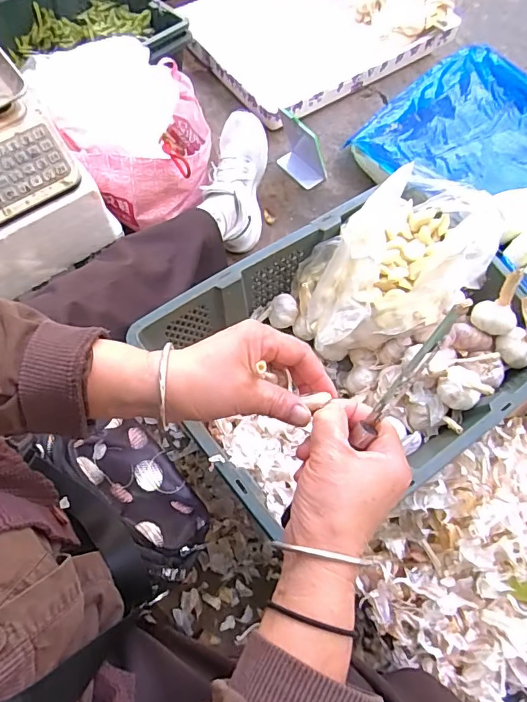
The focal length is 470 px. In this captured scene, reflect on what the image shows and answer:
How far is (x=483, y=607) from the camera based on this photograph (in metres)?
0.57

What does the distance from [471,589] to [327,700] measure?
42.7 cm

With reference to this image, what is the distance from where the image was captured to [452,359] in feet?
2.18

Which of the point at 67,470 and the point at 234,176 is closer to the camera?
the point at 67,470

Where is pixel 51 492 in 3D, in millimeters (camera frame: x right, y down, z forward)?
(-166, 111, 365)

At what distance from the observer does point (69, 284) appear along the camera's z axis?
56.8 centimetres

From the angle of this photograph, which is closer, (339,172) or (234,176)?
(234,176)

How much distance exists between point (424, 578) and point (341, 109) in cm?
105.0

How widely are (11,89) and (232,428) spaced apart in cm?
55.0

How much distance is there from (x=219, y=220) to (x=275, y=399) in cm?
58.3

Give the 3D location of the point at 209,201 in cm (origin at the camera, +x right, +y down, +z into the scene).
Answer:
(-9.9, -27.1, 85.4)

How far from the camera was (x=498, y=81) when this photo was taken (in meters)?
1.12

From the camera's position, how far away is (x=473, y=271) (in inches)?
23.08

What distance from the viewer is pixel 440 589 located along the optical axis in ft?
1.89

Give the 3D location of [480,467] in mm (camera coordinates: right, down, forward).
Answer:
(274, 147, 600)

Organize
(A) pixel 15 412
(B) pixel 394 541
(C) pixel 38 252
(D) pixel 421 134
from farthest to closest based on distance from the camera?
(D) pixel 421 134 > (C) pixel 38 252 > (B) pixel 394 541 > (A) pixel 15 412

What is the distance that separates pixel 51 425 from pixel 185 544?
0.23 meters

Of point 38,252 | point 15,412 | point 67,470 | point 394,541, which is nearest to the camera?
point 15,412

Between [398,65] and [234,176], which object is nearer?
[234,176]

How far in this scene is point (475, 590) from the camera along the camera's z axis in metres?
0.57

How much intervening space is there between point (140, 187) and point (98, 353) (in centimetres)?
59.7

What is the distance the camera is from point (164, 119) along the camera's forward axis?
2.803 ft

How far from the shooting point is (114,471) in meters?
0.48
